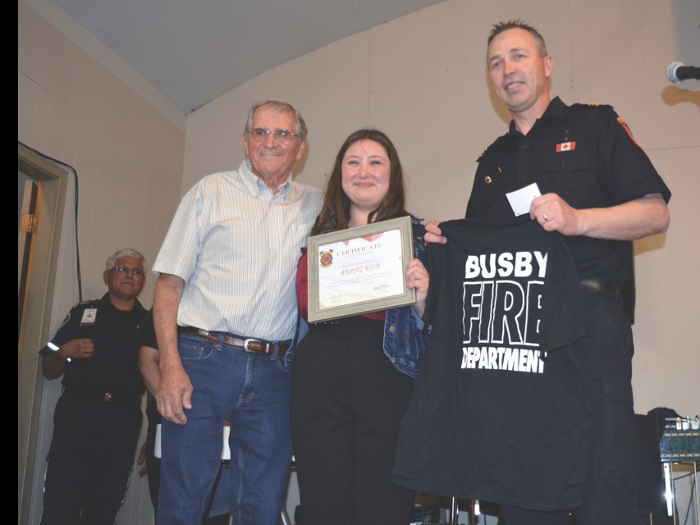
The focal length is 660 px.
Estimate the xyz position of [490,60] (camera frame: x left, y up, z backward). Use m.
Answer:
(-0.44, 0.64, -2.08)

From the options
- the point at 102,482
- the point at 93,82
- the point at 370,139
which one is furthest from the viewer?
the point at 93,82

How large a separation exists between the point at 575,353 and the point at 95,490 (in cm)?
310

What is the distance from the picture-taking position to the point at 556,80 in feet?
15.8

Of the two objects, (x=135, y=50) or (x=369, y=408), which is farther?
(x=135, y=50)

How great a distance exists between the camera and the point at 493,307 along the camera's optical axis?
1773 mm

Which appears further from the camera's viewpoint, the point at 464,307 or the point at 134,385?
the point at 134,385

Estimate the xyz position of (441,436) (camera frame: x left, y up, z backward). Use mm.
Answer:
(-238, -456, -1732)

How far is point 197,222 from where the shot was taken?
221 centimetres

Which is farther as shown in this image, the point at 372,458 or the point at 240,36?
the point at 240,36

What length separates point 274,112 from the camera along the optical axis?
7.66 feet

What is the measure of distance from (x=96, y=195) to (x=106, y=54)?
40.7 inches

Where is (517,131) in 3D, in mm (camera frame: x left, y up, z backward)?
(-527, 412, -2080)

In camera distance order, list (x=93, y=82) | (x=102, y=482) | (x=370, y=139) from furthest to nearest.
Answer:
(x=93, y=82) → (x=102, y=482) → (x=370, y=139)

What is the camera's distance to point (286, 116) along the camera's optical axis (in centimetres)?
234

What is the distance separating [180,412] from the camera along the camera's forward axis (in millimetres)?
1982

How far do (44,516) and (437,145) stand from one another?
3.53 metres

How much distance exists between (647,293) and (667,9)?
2.08 metres

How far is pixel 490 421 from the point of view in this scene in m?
1.69

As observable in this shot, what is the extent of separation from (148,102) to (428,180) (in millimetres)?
2283

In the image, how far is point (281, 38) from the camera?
531cm

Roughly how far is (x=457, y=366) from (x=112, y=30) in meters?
3.93

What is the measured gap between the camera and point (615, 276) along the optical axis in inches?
67.9
